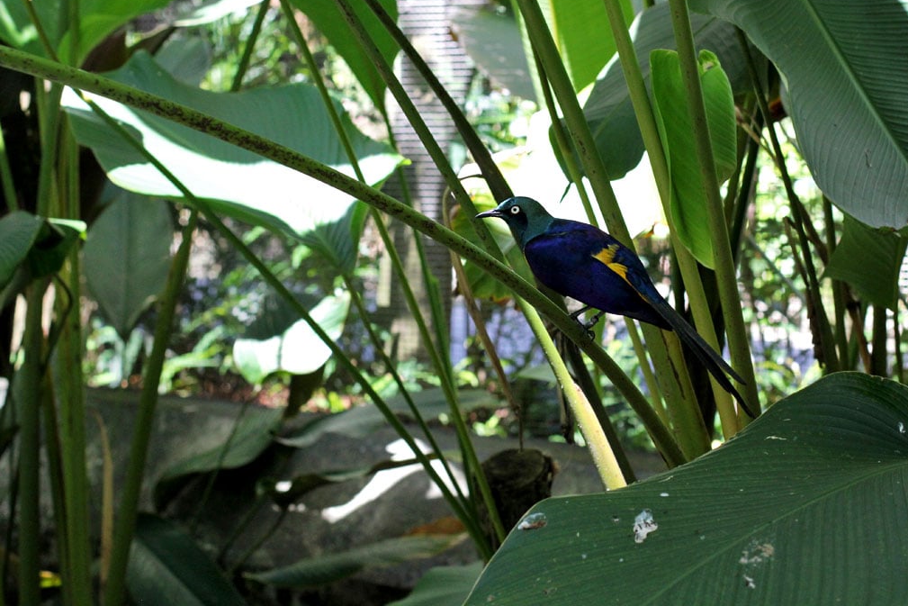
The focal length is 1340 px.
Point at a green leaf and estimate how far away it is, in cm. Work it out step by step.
Position in the image: (232, 163)
Edges: (64, 102), (378, 183)
Span in pixels = √((378 − 64)² + (183 − 102)²) = 324 px
True span ≈ 32.0 cm
Depth = focal length × true span ÷ span in pixels = 1340 × 32.0 ÷ 324 = 132.3 cm
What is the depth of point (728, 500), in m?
0.739
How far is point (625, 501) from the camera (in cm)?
73.6
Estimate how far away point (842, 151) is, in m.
0.870
